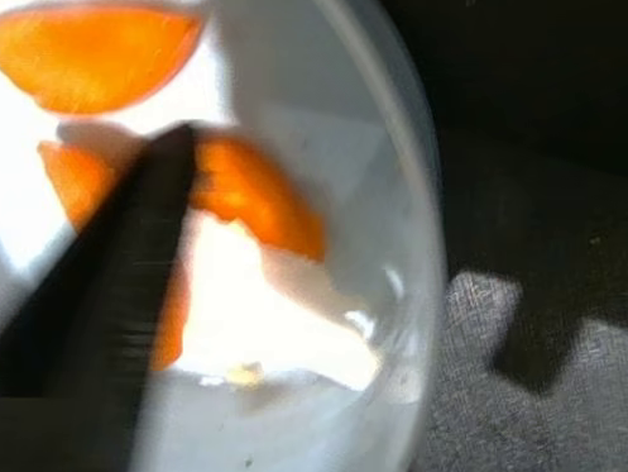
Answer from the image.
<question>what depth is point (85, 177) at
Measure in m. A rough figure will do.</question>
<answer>About 0.14 m</answer>
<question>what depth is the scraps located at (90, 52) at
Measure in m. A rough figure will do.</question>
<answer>About 0.13 m</answer>
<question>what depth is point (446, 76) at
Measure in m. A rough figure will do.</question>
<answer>About 0.14 m</answer>
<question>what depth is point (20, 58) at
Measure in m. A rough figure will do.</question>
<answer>About 0.13 m</answer>
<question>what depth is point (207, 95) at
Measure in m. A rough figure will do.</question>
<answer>About 0.13 m</answer>
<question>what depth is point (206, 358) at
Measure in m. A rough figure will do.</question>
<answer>About 0.15 m</answer>
